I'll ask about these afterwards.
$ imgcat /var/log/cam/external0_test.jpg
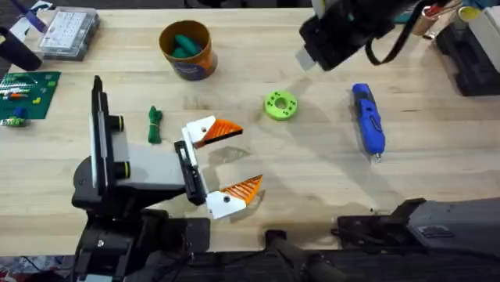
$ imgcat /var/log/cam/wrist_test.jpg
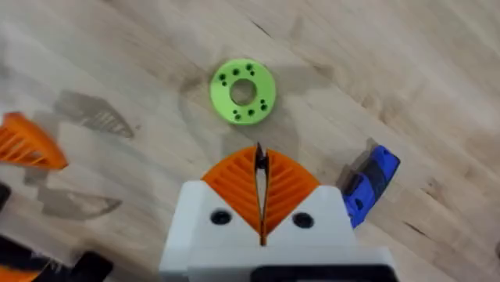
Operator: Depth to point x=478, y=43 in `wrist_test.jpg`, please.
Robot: The camera is separated from point x=478, y=43 in `wrist_test.jpg` by 46 cm.
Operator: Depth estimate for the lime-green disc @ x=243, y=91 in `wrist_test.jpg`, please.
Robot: The lime-green disc @ x=243, y=91 in `wrist_test.jpg` sits 41 cm from the camera.
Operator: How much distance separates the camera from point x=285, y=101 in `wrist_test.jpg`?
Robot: Point x=285, y=101 in `wrist_test.jpg` lies at roughly 42 cm from the camera.
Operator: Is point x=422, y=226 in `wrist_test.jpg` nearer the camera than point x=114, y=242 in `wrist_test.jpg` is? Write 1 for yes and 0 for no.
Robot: 0
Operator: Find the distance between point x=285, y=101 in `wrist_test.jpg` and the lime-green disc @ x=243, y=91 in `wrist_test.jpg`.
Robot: A straight line from point x=285, y=101 in `wrist_test.jpg` to the lime-green disc @ x=243, y=91 in `wrist_test.jpg` would be 7 cm long.
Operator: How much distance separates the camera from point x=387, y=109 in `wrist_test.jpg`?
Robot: In camera coordinates, point x=387, y=109 in `wrist_test.jpg` has a depth of 46 cm.
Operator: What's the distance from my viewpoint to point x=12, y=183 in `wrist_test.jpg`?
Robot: Point x=12, y=183 in `wrist_test.jpg` has a depth from the camera of 40 cm.
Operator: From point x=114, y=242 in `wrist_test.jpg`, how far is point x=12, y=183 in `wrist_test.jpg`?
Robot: The 3D distance between point x=114, y=242 in `wrist_test.jpg` and point x=12, y=183 in `wrist_test.jpg` comes to 16 cm.
